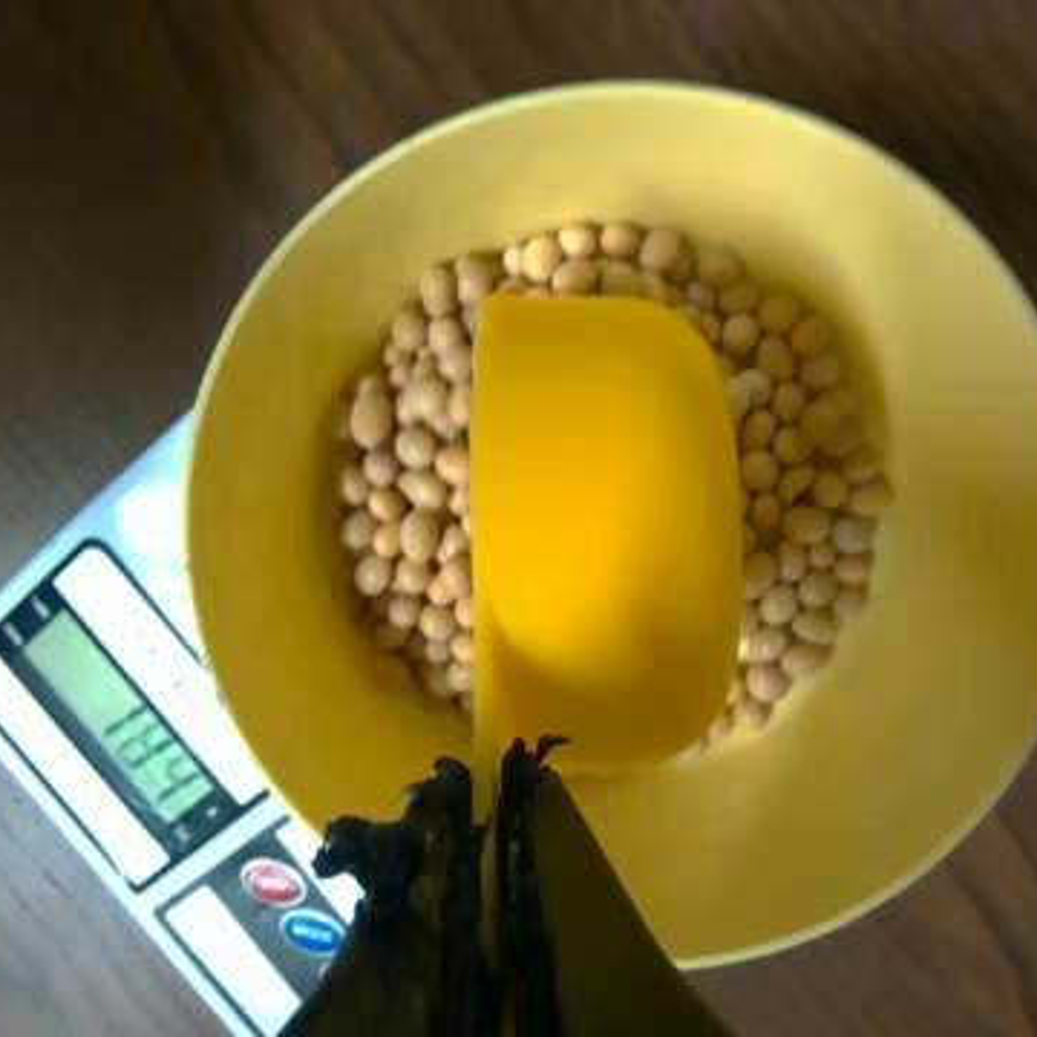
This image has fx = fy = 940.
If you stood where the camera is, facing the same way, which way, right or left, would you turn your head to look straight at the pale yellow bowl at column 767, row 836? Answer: right
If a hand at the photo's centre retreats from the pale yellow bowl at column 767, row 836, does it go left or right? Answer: left
